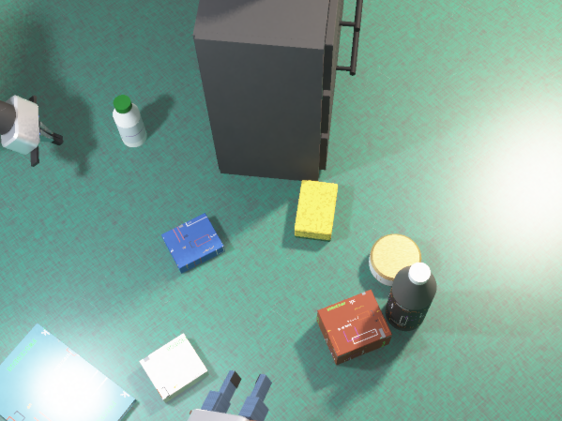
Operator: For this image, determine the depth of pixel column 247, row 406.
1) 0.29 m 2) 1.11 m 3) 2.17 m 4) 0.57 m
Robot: 2
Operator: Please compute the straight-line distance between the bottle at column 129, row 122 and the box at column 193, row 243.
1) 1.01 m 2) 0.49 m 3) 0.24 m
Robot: 3
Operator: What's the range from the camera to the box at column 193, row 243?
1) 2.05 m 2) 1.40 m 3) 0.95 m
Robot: 2
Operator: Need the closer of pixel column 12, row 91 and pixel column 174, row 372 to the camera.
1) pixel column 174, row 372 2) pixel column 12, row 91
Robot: 1
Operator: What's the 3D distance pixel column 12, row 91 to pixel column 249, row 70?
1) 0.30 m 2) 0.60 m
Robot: 2
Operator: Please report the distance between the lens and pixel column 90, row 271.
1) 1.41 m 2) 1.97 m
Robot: 1
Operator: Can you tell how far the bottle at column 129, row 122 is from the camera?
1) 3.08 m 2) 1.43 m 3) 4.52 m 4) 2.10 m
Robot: 2
